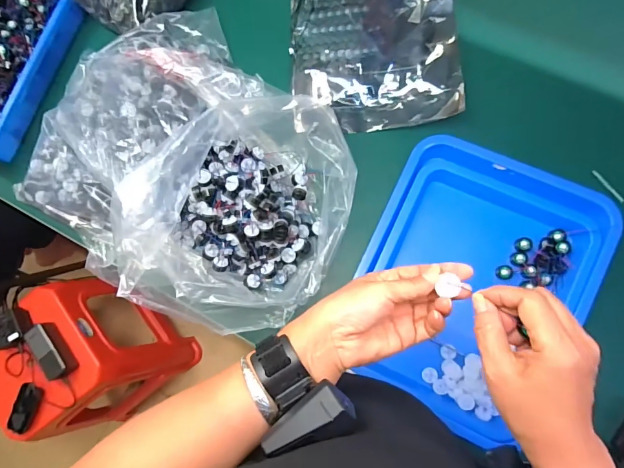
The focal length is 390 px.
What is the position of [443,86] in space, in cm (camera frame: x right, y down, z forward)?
(19.7, -22.0, 62.1)

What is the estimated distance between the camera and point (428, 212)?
0.62 meters

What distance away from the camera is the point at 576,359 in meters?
0.27

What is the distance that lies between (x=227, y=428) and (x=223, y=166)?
37.9 centimetres

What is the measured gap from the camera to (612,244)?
1.825 feet

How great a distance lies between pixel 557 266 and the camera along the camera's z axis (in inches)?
22.05

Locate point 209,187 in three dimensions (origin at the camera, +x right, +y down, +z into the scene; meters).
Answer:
(-0.147, -0.064, 0.549)

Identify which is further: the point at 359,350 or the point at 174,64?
the point at 174,64

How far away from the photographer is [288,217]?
563 millimetres

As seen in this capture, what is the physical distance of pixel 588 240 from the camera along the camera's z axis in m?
0.56

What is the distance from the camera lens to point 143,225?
1.563ft

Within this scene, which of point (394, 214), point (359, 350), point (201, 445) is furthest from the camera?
point (394, 214)

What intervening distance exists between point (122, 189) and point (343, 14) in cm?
44.0

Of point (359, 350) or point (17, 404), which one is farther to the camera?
point (17, 404)

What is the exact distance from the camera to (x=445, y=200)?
620mm

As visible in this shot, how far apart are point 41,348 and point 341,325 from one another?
2.813ft

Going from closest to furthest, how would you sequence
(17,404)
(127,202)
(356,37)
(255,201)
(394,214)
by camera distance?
(127,202), (255,201), (394,214), (356,37), (17,404)

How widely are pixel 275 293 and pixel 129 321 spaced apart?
3.457ft

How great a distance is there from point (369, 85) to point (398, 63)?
5.7cm

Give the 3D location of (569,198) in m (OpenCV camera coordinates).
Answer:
(0.362, -0.048, 0.580)

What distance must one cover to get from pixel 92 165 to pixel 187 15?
323 mm

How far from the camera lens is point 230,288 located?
1.833 ft

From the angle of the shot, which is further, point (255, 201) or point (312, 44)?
point (312, 44)
